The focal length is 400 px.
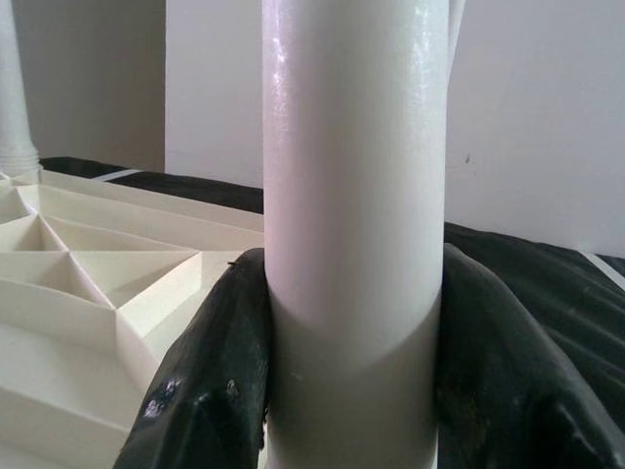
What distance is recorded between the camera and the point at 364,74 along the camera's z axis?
0.199 feet

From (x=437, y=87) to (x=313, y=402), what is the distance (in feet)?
0.19

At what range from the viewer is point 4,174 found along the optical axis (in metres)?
0.41

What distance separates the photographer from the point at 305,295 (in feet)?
0.22

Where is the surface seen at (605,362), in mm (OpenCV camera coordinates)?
(221, 96, 299)

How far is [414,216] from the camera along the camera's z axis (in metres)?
0.07

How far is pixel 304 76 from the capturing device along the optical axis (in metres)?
0.06

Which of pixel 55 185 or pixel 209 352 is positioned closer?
pixel 209 352

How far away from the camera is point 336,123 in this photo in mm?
62

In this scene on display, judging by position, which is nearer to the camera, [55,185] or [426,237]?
[426,237]

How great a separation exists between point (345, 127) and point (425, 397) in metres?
0.05

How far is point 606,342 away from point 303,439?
0.36m

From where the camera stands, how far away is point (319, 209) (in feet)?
0.21

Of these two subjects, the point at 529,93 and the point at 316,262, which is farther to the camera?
the point at 529,93

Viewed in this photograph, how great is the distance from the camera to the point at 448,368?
0.07 metres

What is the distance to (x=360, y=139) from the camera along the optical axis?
0.204 feet

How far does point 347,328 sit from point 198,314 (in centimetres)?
2.6

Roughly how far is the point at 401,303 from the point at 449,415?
0.02 meters

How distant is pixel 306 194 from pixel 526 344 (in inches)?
1.59

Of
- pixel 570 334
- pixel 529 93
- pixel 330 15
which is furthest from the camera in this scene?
pixel 529 93

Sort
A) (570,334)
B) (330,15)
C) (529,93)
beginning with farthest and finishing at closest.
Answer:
(529,93)
(570,334)
(330,15)

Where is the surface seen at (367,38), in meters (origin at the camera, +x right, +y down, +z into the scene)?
(0.008, -0.030, 0.060)

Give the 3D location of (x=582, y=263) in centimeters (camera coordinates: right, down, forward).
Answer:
(34.7, 3.7, 50.8)
